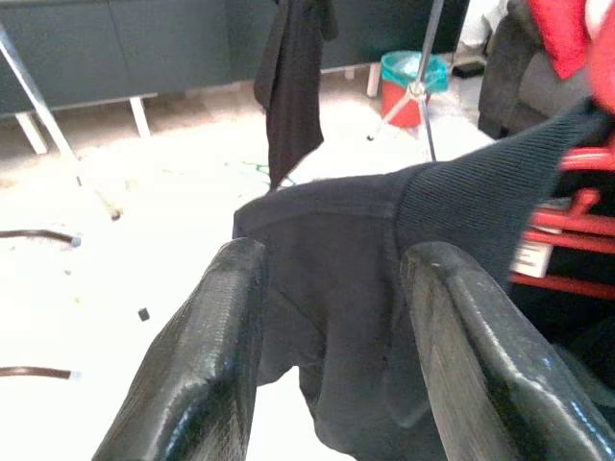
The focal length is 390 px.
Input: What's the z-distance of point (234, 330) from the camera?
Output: Approx. 6.1 cm
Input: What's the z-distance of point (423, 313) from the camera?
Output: Approx. 8.5 cm
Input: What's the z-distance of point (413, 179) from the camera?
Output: Approx. 14.5 cm
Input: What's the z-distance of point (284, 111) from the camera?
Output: Approx. 99.5 cm
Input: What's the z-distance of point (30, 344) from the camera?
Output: Approx. 85.1 cm
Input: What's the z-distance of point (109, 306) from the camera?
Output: Approx. 91.6 cm
